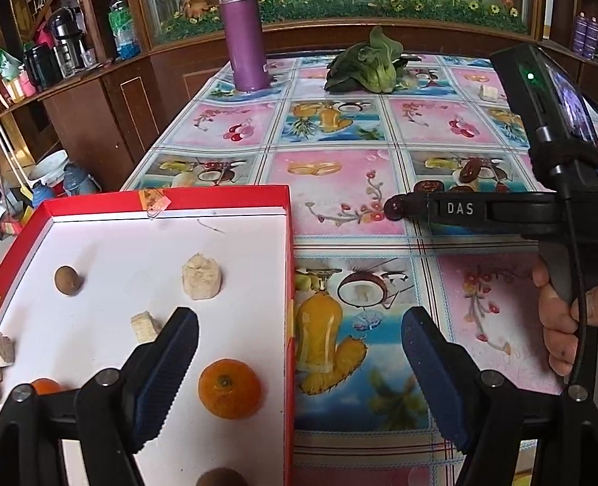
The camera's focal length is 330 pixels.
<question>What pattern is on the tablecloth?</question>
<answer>It has a grid of squares printed with fruit, drinks and flowering branches.</answer>
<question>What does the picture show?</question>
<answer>A gripper is over a table with a patterned cloth, beside a red-edged white box holding an orange fruit and other small items, while a hand holds another device at the right.</answer>
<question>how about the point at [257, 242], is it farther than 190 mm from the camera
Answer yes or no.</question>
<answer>yes</answer>
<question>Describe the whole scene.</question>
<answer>A table with a colourful printed cloth holds a red-rimmed white box containing an orange fruit and some small pale and brown items. Further back are a purple bottle and a leafy green vegetable, with wooden cabinets behind. Black gripper jaws reach in from the bottom, and a hand holds a second dark device on the right.</answer>
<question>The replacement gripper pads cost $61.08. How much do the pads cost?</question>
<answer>$61.08</answer>
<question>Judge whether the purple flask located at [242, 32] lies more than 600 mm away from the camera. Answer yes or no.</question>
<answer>no</answer>
